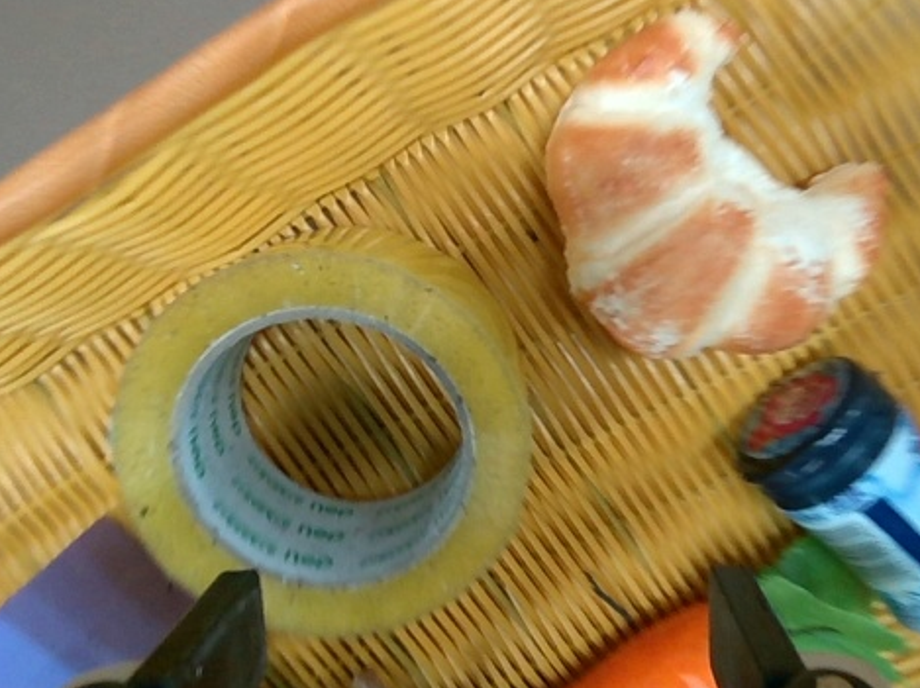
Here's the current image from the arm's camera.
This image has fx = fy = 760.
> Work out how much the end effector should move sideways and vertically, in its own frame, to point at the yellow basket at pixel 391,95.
The alignment correction needed for the yellow basket at pixel 391,95 in the gripper's own frame is 3 cm left and 11 cm up.
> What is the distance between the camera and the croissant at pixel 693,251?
Measured from the camera, the croissant at pixel 693,251 is 19 cm away.
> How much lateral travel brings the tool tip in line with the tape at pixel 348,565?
Lining my fingers up with the tape takes a sideways move of 4 cm left.
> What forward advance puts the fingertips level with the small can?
For the fingertips to be even with the small can, the arm must advance 5 cm.
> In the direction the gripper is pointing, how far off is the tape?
The axial distance from the jaws to the tape is 5 cm.
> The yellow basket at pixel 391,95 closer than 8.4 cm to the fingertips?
no
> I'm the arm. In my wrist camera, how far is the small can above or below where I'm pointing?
In the tool frame, the up-or-down offset from the tool line to the small can is 1 cm up.
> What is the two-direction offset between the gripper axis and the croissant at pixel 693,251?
Getting the TCP in line with the croissant at pixel 693,251 takes 5 cm right and 7 cm up.
